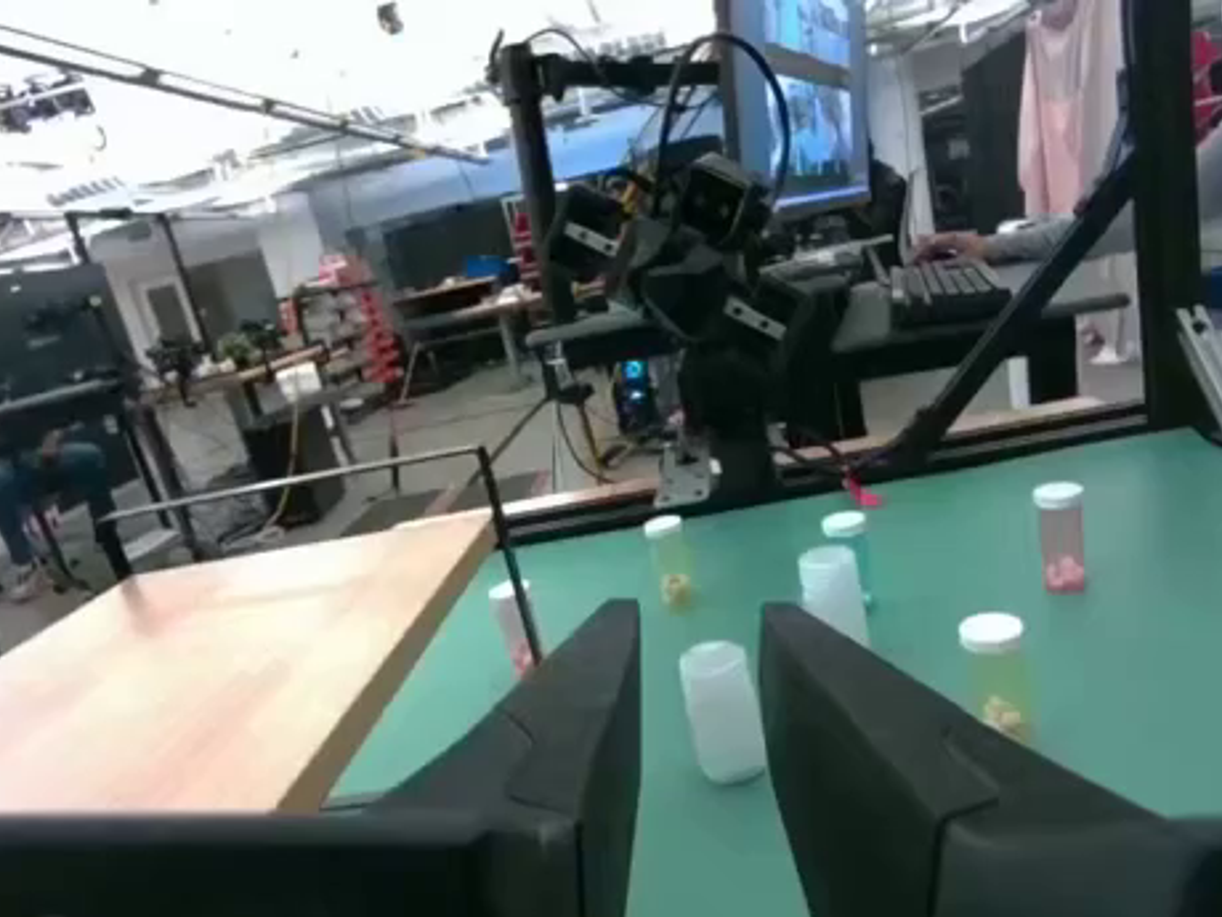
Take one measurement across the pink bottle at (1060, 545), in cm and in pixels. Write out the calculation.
Physical span ≈ 6.3 cm
Edges: (1058, 484), (1062, 590)
Span in pixels = √((1062 − 1058)² + (590 − 484)²) = 106 px
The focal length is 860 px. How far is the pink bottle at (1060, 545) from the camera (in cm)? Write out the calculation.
Depth = focal length × physical span / span in pixels = 860 × 6.3 / 106 = 51.1 cm
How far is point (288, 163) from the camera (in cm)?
457.3
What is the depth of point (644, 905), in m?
0.33
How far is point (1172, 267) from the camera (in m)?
0.67
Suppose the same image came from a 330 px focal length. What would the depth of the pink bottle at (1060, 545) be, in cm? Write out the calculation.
Depth = focal length × physical span / span in pixels = 330 × 6.3 / 106 = 19.6 cm
